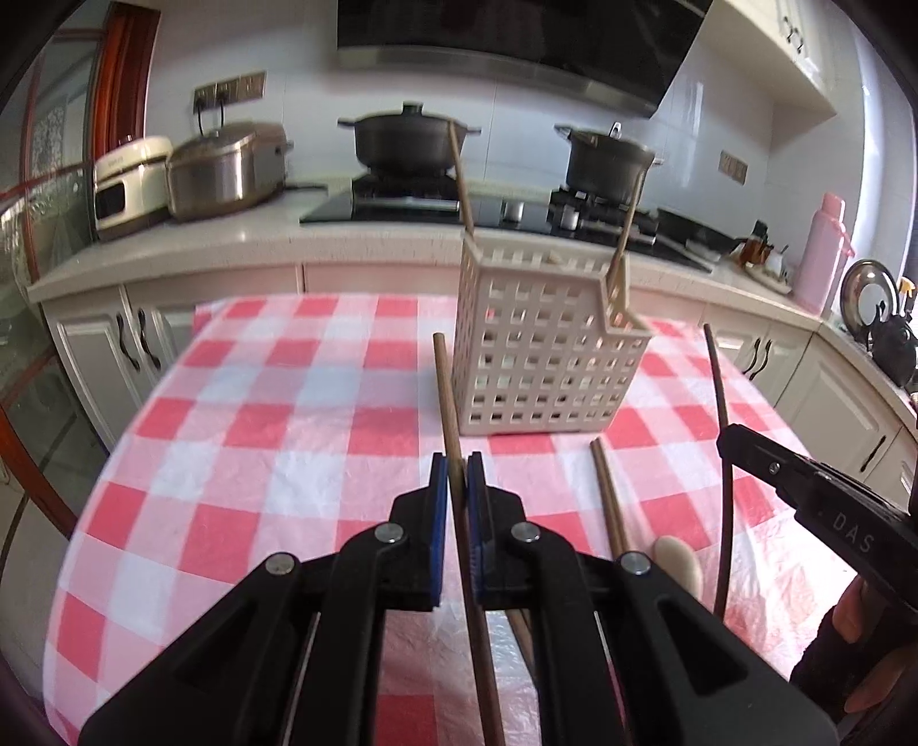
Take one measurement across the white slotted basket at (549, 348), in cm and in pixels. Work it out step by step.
Actual size: about 15.4 cm
Edges: (545, 431), (560, 251)
Size in pixels = sqrt((560 - 545)^2 + (431 - 251)^2) = 181 px
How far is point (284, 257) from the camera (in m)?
0.430
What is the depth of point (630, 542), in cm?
21.3
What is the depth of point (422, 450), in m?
0.271
